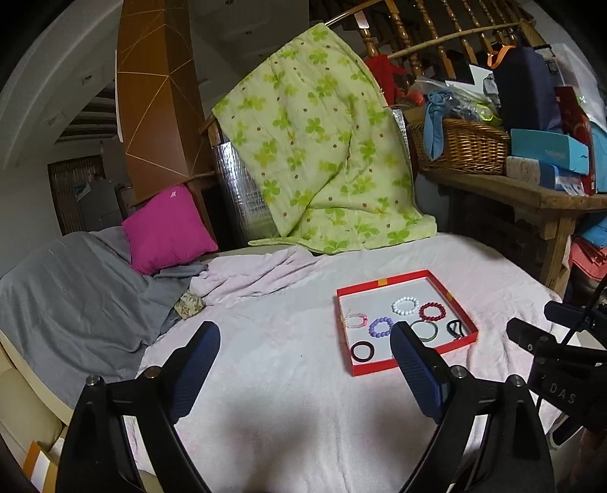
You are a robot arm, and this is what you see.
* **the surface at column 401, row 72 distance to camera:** 0.859 meters.
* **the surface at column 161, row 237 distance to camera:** 0.830 meters.
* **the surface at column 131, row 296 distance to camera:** 0.670 meters.
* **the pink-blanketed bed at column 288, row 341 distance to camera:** 0.515 meters.
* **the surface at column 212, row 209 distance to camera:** 1.124 meters.
